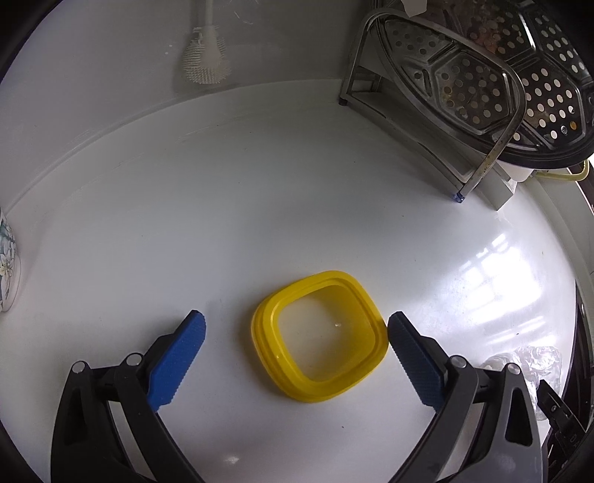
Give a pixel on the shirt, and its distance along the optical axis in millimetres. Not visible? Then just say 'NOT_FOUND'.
NOT_FOUND

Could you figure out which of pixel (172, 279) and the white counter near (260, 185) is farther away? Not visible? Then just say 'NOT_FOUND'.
The white counter near (260, 185).

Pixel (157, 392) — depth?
About 57 mm.

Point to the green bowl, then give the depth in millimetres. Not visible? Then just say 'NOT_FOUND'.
NOT_FOUND

